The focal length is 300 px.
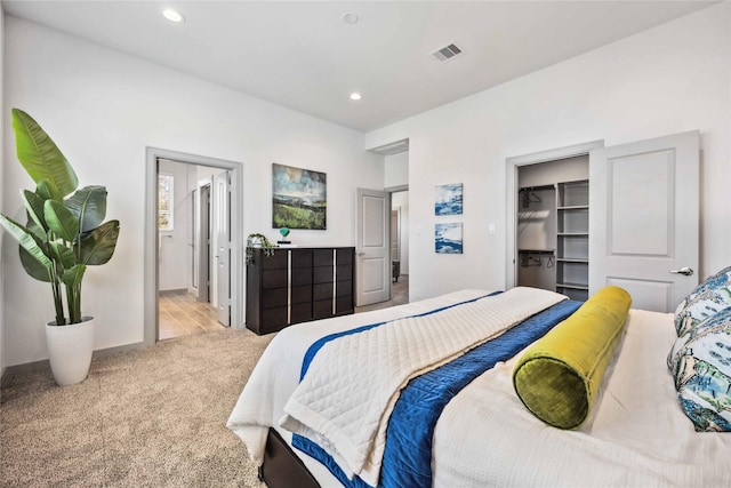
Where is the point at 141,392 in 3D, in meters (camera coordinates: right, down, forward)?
(-1.68, 1.11, 2.26)

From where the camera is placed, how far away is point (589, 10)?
2449 millimetres

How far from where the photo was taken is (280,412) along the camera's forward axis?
130 centimetres

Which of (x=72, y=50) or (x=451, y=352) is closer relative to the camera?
(x=451, y=352)

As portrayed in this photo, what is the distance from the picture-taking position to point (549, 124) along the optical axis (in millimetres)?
3297

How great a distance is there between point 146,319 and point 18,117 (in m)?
1.99

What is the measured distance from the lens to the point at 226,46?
116 inches

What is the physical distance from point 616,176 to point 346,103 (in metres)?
3.20

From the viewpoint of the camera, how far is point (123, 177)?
3043mm

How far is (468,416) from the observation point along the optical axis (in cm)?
77

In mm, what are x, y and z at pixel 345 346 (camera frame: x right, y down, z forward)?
(-74, 379, 1109)

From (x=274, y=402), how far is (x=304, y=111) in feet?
13.4

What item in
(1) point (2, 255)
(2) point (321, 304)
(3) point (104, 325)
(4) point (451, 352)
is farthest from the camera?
(2) point (321, 304)

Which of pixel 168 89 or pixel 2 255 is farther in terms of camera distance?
pixel 168 89

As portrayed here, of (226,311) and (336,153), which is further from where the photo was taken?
(336,153)

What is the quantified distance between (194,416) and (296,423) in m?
1.32

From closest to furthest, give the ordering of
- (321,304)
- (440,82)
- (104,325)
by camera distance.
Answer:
(104,325) < (440,82) < (321,304)

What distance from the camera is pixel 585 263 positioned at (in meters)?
4.27

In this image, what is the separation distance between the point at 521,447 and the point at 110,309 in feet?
12.2

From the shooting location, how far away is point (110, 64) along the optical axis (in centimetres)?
296

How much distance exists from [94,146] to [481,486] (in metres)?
3.91

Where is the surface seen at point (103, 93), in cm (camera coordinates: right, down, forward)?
(-256, -147, 293)

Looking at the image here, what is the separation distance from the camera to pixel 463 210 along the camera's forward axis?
157 inches
